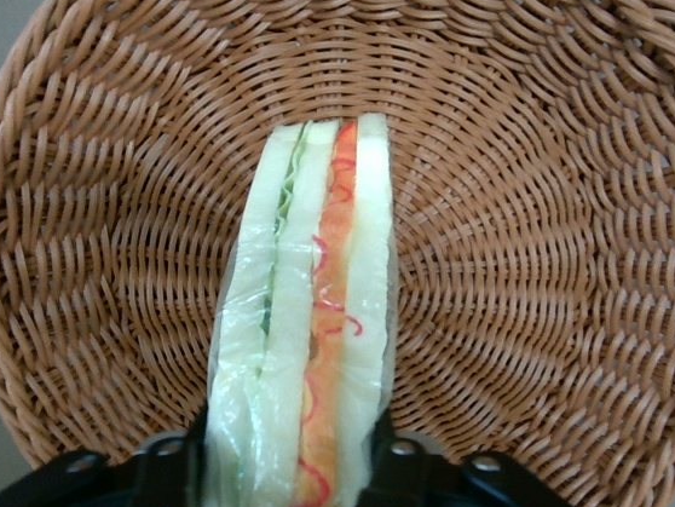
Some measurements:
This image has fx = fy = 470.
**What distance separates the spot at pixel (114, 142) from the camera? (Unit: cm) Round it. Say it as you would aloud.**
nineteen centimetres

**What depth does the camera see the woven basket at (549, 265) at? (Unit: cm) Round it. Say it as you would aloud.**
twenty-one centimetres

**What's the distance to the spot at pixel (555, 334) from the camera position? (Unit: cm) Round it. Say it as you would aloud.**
twenty-two centimetres

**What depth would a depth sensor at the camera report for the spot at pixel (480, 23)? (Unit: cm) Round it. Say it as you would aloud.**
eighteen centimetres

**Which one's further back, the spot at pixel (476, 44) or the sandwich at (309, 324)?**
the spot at pixel (476, 44)

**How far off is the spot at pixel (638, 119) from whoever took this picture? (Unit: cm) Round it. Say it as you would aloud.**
eighteen centimetres

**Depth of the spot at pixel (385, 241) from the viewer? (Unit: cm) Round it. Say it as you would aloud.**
fifteen centimetres

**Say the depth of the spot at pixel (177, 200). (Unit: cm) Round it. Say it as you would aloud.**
twenty-one centimetres

